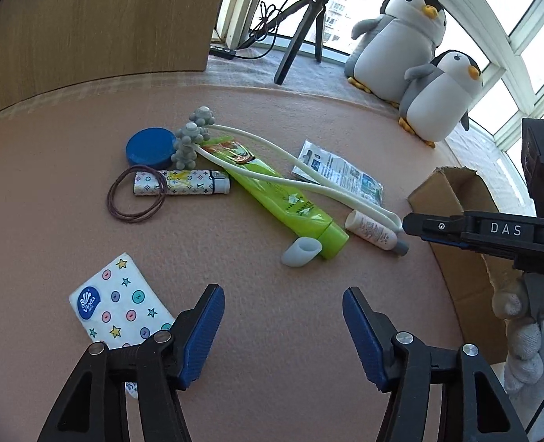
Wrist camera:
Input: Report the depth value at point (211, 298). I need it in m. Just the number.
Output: 0.104
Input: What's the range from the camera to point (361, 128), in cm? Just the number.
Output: 33.0
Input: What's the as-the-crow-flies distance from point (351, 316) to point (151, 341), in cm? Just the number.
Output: 8.5
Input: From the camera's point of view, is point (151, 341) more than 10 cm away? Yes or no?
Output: No.
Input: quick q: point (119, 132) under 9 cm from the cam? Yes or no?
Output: No.
